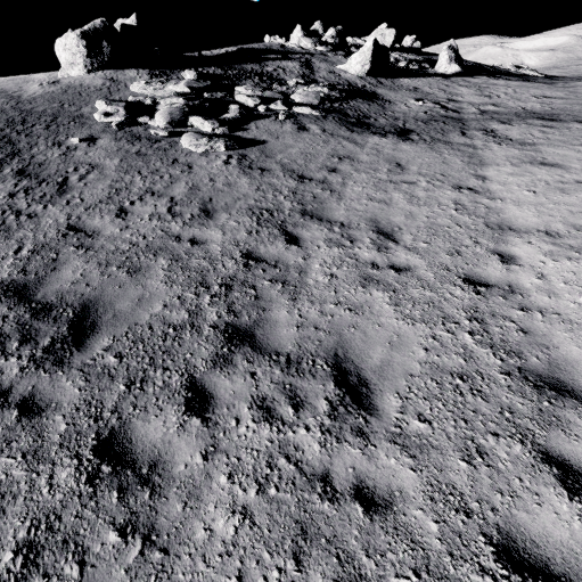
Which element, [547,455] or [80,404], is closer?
[547,455]

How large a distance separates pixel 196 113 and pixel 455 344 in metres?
13.6

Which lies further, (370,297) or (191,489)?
(370,297)

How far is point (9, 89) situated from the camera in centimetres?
1754

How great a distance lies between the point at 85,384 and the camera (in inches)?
193

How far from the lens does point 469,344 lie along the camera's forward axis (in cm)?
496

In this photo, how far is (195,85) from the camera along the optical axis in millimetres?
16943

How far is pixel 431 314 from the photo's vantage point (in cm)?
554

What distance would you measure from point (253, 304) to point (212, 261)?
1.62 m

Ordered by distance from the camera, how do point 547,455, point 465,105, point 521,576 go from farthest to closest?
1. point 465,105
2. point 547,455
3. point 521,576

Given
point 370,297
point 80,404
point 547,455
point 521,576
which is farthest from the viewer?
point 370,297

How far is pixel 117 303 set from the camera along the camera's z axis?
6.23 m

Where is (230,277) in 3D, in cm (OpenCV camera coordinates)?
(-109, -25, 676)

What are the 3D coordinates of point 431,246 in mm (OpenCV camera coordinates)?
(2799, -883, 7095)

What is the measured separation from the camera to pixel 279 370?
495 centimetres

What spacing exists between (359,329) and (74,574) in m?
4.08

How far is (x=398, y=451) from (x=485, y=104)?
18846mm

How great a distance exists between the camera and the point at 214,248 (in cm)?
754

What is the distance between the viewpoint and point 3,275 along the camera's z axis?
6.99 m

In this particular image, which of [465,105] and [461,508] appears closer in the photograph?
[461,508]

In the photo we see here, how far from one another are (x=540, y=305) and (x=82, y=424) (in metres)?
6.53

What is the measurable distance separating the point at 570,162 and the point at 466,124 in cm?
576

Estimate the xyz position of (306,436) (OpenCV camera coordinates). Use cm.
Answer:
(19, 165, 412)
